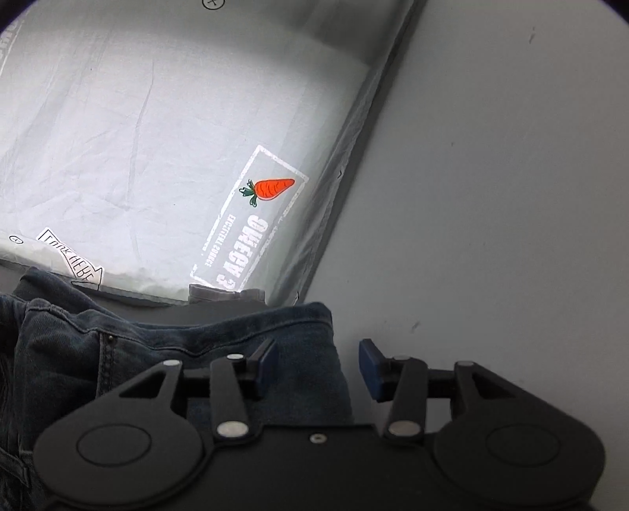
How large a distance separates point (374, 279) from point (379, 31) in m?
0.32

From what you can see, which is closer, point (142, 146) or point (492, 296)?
point (492, 296)

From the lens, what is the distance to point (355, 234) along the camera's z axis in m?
0.28

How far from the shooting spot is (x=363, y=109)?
298mm

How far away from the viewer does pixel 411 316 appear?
0.593 feet

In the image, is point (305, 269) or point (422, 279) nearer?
point (422, 279)

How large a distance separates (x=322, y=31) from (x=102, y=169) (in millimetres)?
315

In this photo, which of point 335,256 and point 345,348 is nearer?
point 345,348

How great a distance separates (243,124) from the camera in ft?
1.00

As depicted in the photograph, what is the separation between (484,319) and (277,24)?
356 mm

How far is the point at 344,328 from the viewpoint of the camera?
0.26 metres

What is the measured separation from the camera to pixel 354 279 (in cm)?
26.5

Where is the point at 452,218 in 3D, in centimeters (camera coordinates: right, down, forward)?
(8.0, -3.3, 16.4)

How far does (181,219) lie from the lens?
345 millimetres

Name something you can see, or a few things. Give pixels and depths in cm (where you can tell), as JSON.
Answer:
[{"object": "jeans", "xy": [196, 346]}, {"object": "pale grey floor", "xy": [491, 177], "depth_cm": 13.8}]

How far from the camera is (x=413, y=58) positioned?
24.3cm

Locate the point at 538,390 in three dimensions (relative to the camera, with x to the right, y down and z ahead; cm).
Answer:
(8.9, 4.8, 8.8)

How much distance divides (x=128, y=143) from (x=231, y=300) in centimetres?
25.6
